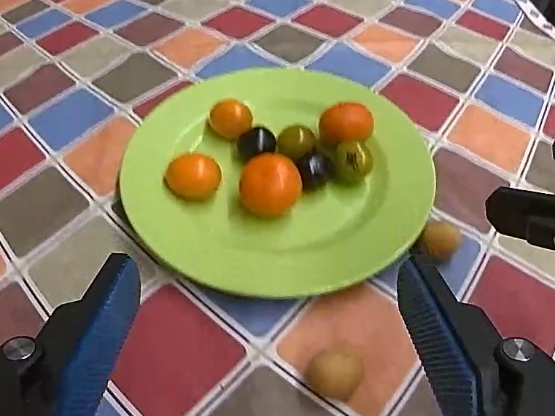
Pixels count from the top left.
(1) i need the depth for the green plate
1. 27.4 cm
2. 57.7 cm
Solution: 1. 27.4 cm
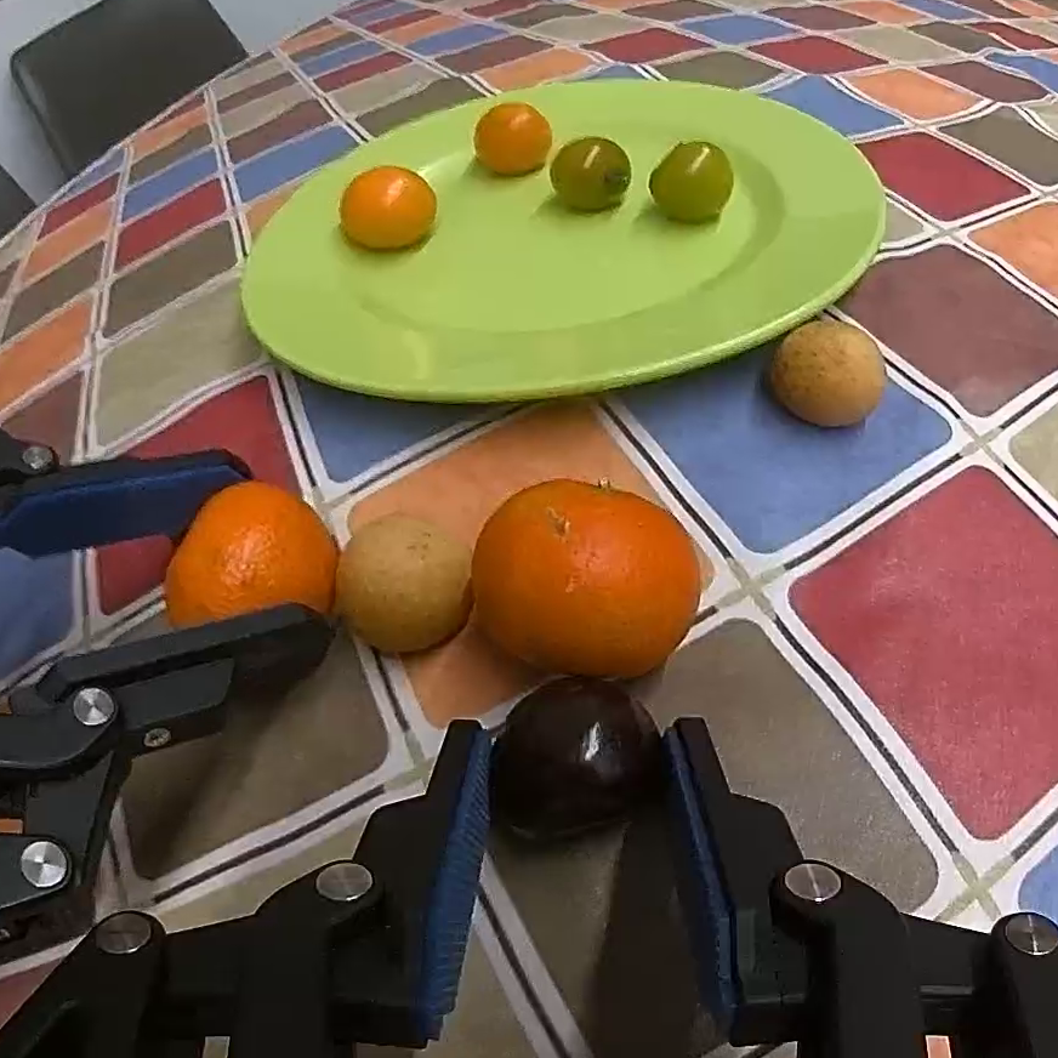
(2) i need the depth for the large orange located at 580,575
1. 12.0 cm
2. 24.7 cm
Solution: 1. 12.0 cm
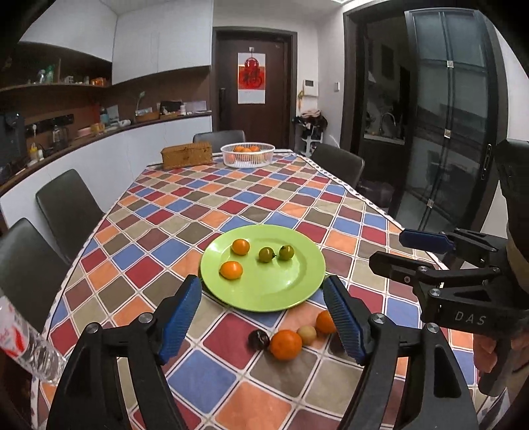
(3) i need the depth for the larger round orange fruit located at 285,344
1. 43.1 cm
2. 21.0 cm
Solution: 2. 21.0 cm
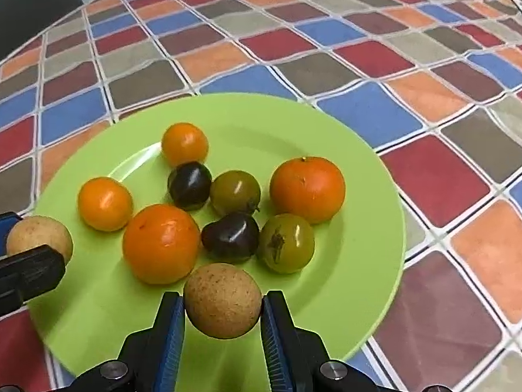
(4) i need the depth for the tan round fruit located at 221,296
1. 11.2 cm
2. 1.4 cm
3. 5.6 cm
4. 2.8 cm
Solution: 1. 11.2 cm
